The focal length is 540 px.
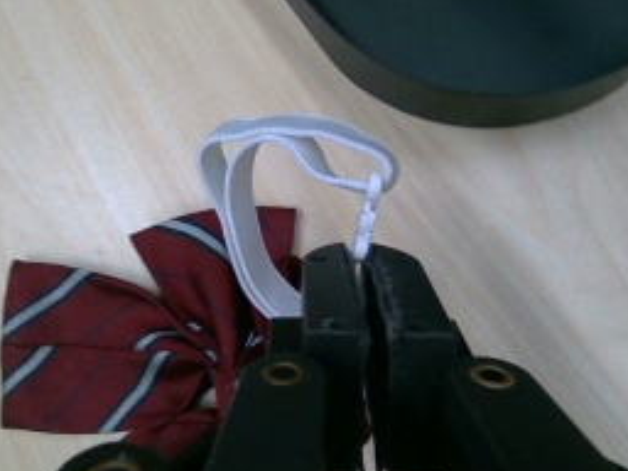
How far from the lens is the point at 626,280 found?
0.600 feet

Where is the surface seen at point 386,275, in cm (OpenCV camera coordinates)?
(1.2, 0.7, 9.1)

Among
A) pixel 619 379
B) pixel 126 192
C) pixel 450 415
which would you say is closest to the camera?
pixel 450 415

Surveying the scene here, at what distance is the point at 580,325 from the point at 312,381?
14.6 cm

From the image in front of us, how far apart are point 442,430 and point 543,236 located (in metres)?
0.136

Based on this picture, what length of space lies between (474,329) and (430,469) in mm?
116

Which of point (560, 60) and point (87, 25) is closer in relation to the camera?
point (560, 60)

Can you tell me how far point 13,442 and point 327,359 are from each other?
7.08 inches

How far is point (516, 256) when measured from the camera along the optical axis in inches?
7.41

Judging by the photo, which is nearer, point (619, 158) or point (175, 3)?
point (619, 158)

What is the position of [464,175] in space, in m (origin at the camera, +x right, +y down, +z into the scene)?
(0.054, -0.022, 0.194)

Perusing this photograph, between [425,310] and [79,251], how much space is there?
0.547 feet

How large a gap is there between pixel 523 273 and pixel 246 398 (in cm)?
14.7

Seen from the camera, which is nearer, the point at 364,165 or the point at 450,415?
the point at 450,415

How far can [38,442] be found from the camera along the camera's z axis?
0.646 ft

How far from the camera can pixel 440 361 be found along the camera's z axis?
0.243 feet

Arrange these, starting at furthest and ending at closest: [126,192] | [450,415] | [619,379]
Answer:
1. [126,192]
2. [619,379]
3. [450,415]

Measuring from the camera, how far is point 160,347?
18.9cm

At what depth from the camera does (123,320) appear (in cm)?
19.4

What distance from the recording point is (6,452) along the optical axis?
198 mm

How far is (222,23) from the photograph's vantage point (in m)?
0.214

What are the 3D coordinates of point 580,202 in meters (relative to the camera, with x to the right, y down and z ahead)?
(0.093, -0.012, 0.189)

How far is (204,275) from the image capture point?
0.183 meters
